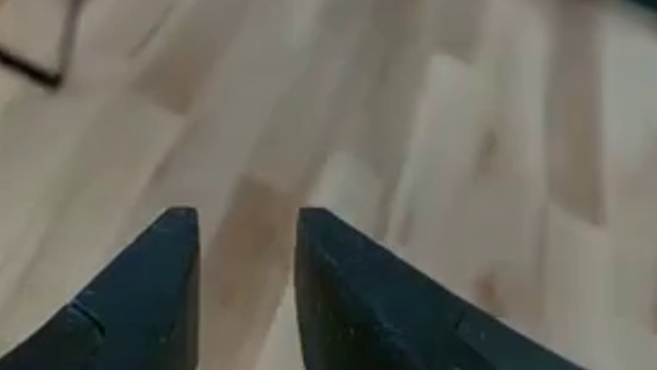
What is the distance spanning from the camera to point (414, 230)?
0.470 meters

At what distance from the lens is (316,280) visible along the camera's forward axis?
0.305 feet

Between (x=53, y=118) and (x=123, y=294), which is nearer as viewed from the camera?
(x=123, y=294)

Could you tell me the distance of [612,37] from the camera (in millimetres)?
698

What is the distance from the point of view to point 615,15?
28.41 inches

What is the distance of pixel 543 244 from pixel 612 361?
0.074 m

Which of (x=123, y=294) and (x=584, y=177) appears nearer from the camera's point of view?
(x=123, y=294)

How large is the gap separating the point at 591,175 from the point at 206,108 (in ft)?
0.884

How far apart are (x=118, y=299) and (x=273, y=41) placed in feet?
1.527

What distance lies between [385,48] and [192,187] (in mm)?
209

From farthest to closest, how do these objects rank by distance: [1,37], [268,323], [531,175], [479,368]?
[531,175] > [1,37] > [268,323] > [479,368]

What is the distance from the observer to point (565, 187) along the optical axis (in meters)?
0.545

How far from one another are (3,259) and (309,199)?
0.576ft

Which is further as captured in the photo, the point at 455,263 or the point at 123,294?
the point at 455,263

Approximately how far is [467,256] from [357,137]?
3.80 inches

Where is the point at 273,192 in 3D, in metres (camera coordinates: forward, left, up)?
(0.446, 0.033, -0.004)

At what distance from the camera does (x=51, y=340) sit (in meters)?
0.066

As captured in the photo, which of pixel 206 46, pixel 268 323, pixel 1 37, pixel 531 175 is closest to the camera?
pixel 268 323

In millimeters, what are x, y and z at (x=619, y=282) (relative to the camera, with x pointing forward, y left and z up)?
(509, -170, -57)

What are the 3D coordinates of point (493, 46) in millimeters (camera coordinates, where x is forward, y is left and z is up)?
(619, -124, 108)

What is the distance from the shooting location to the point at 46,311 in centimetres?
34.7

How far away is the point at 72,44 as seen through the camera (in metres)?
0.453

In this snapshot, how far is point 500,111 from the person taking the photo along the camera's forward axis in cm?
57.2
